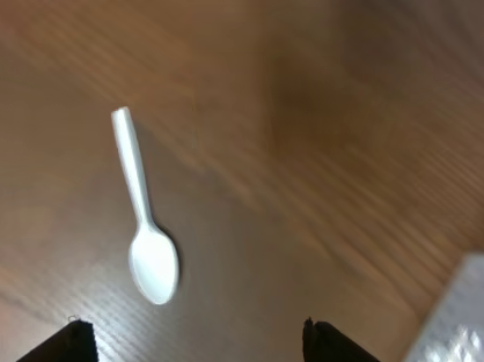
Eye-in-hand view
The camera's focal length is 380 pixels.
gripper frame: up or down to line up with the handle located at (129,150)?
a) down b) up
a)
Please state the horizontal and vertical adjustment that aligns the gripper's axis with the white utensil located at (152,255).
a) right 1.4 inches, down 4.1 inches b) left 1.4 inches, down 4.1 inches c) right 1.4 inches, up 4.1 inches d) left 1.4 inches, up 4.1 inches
b)
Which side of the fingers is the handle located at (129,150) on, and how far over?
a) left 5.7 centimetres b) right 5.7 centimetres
a)
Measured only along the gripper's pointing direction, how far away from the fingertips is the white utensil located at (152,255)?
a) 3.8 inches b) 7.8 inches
b)
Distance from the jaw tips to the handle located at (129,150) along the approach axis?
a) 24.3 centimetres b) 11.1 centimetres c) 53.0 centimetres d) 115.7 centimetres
a)
